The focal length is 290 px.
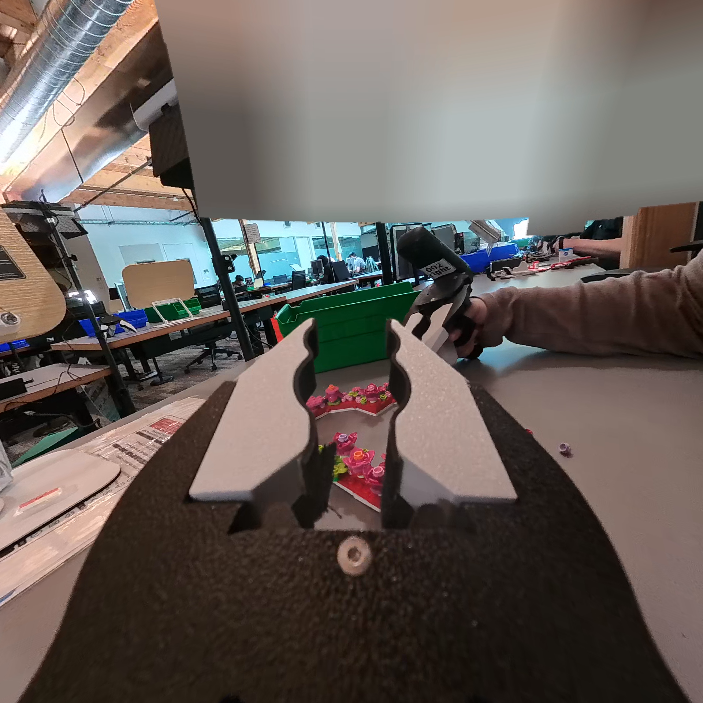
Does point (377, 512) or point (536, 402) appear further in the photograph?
point (536, 402)

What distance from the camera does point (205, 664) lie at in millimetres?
39

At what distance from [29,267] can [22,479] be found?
23.1 cm

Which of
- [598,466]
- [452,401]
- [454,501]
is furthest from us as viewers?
[598,466]

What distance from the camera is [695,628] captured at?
0.12 m

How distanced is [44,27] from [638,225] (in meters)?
3.64

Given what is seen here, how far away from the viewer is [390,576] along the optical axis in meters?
0.05

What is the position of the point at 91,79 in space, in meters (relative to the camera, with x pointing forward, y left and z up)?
(2.614, 2.306, 2.413)

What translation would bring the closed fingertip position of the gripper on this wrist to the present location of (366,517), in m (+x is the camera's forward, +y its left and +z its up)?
(0.045, -0.010, -0.126)

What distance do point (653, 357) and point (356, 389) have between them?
1.117 feet

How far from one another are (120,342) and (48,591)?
148.0 cm

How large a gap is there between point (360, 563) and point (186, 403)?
47.3 cm

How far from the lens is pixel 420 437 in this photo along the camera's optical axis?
76 mm

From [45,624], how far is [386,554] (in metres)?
0.24

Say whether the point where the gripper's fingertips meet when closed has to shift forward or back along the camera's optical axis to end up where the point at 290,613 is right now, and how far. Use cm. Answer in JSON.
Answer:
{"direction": "back", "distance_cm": 10.9}

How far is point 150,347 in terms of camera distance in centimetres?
152.0

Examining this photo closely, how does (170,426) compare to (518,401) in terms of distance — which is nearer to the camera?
(518,401)

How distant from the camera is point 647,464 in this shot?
19.8cm

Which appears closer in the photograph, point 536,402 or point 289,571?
point 289,571

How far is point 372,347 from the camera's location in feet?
1.58

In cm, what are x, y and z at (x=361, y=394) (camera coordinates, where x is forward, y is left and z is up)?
(34.2, -1.2, -5.0)

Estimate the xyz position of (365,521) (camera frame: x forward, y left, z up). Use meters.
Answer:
(0.193, -0.009, -0.111)

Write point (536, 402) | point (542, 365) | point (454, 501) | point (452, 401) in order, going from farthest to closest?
point (542, 365), point (536, 402), point (452, 401), point (454, 501)

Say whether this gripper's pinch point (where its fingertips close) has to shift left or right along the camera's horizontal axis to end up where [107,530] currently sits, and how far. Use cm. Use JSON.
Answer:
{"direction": "left", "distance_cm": 4.7}

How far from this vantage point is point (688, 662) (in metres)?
0.11

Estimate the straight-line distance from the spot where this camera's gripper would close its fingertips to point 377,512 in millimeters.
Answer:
133

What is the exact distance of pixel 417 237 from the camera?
14.12 inches
